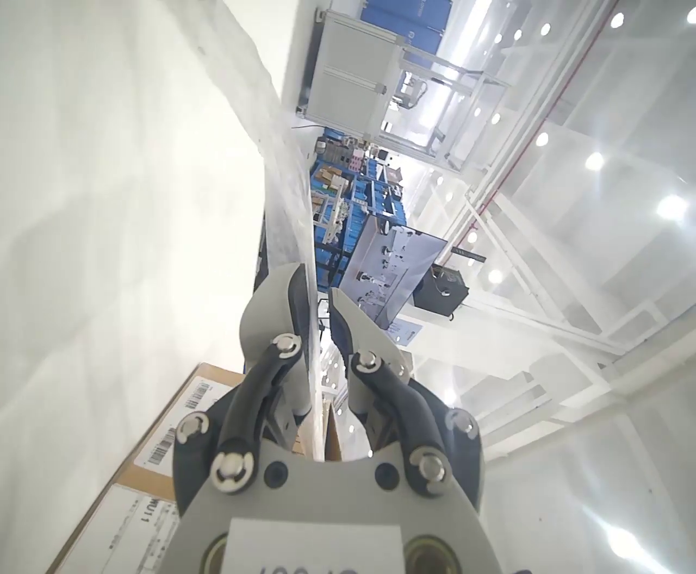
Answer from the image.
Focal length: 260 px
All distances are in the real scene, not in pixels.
Point x=492, y=469 and point x=603, y=386 are 4.69 m apart.
Measured from the camera, point x=591, y=440 is 5.02 m away.
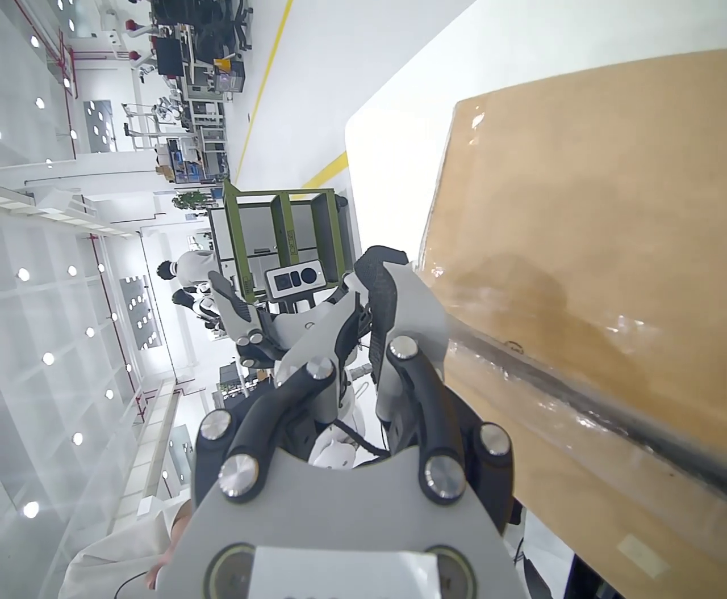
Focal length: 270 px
Point x=604, y=59 and point x=322, y=203 are 1.66 m apart.
Measured from the camera, point x=632, y=380 is 0.08 m away.
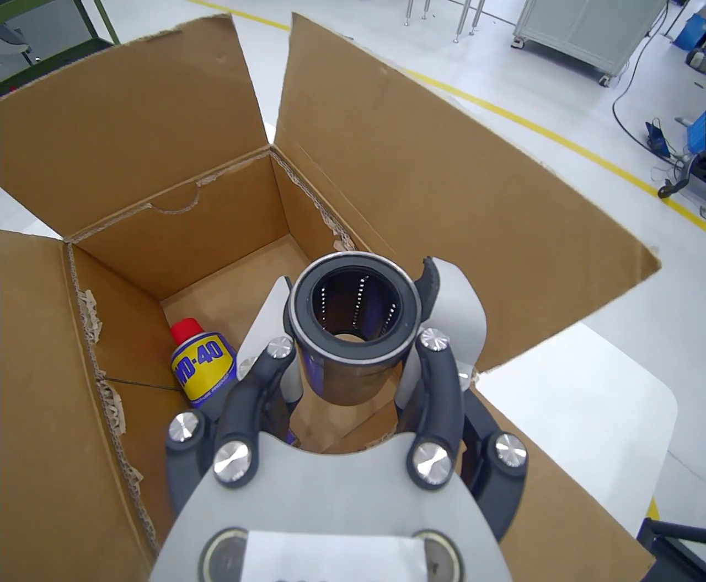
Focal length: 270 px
Point x=85, y=227 and point x=235, y=46 are 0.22 m apart.
Measured from the camera, point x=160, y=98 is 0.21 m away.
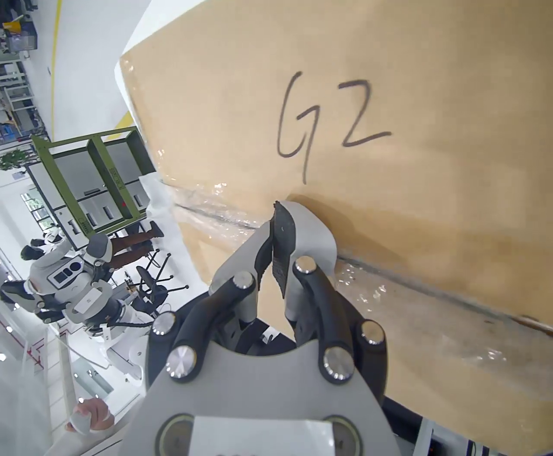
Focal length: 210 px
Point x=159, y=16 and point x=107, y=116 are 2.26 m apart.
Measured from the camera, point x=136, y=16 is 1.16 m away.
